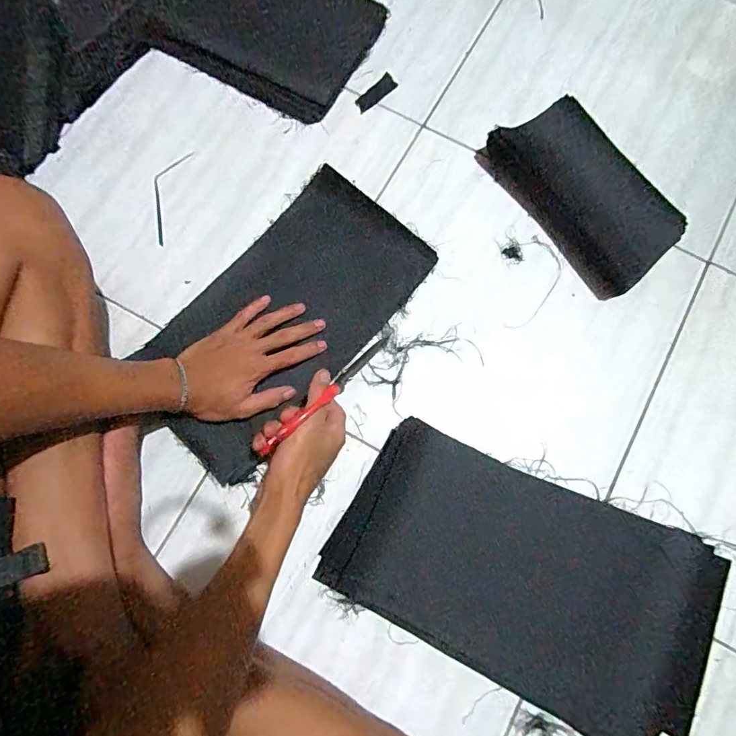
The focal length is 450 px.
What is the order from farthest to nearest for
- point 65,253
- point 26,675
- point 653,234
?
point 653,234, point 65,253, point 26,675

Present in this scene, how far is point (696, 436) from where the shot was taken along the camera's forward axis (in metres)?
0.491

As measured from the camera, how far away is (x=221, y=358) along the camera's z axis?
0.488 meters

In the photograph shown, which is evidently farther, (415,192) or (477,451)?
(415,192)

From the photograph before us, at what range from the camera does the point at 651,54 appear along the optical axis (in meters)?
0.598

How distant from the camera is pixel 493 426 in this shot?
0.505 metres

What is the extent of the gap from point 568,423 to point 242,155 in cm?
52.1

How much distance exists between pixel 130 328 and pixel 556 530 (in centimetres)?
52.7

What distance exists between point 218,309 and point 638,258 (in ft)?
1.615

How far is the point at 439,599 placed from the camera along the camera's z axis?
46.5 centimetres

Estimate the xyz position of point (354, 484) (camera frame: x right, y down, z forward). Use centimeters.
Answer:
(-1.4, 12.8, 49.8)

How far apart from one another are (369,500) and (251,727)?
0.710ft

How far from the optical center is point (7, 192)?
0.402 m

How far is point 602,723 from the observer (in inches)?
16.50

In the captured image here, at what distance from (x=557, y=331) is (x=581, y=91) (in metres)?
0.332

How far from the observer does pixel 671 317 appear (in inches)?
20.57

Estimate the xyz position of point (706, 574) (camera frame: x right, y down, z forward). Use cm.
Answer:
(33.8, 20.6, 43.8)

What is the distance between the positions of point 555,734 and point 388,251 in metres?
0.527

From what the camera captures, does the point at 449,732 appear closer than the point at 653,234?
Yes

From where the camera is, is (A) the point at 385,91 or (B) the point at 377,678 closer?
(B) the point at 377,678

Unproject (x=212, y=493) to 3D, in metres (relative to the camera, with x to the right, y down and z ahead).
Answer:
(-0.169, 0.137, 0.498)

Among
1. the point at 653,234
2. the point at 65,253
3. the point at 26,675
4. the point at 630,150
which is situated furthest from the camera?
the point at 630,150

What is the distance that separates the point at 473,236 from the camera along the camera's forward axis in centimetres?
55.7
